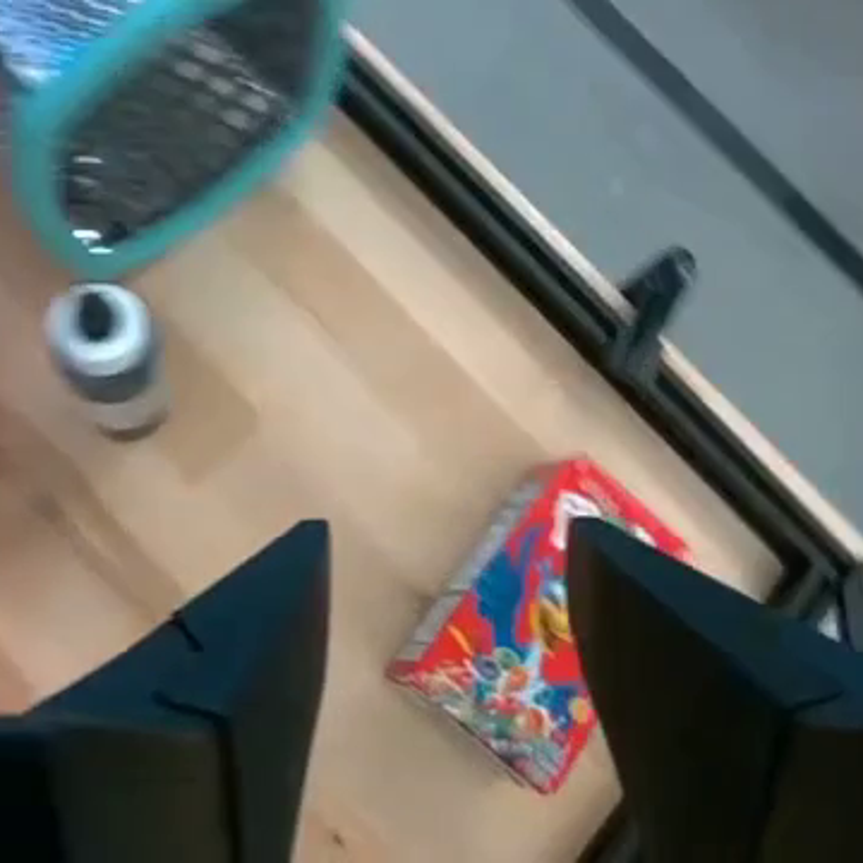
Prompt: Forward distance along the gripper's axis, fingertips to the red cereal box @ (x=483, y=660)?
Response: Around 0.154m forward.

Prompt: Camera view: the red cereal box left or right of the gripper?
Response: Right, I think.

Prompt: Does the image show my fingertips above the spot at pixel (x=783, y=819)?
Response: Yes.

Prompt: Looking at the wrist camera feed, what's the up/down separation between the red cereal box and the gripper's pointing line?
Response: Estimate: 0.135m down.

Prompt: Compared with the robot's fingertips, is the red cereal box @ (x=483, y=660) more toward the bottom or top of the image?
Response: The red cereal box @ (x=483, y=660) is closer to the bottom edge than the robot's fingertips.

